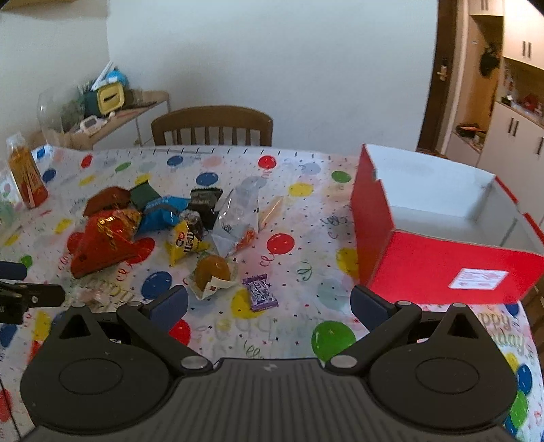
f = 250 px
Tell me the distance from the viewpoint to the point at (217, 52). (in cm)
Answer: 94.3 cm.
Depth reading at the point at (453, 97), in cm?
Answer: 198.1 cm.
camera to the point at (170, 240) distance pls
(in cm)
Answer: 31.0 cm.
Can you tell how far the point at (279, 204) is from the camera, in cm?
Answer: 40.9 cm.
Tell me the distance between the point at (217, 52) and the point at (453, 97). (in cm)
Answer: 256.6 cm.
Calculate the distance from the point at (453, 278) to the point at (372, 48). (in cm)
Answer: 108.8 cm.
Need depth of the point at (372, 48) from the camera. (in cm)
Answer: 85.1 cm.
